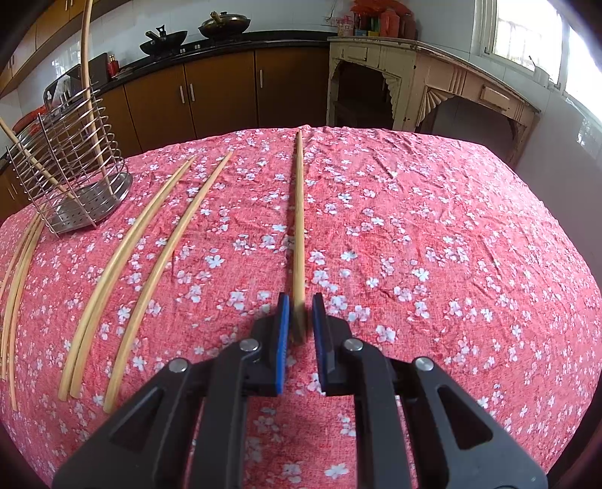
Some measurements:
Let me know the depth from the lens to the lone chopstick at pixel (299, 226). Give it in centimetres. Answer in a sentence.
Along the camera's viewing axis, the lone chopstick at pixel (299, 226) is 16.5 cm out.
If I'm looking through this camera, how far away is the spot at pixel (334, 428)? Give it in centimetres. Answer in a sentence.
Measured from the camera, the spot at pixel (334, 428) is 8.5 cm away.
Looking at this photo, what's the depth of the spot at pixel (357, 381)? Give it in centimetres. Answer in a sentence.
From the lens, the spot at pixel (357, 381) is about 6.3 cm away.
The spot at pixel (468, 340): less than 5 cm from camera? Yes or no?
no
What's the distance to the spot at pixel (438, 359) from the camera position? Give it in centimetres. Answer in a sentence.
In camera coordinates, the spot at pixel (438, 359) has a depth of 10.5 cm.
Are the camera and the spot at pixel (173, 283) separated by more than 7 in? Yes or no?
no
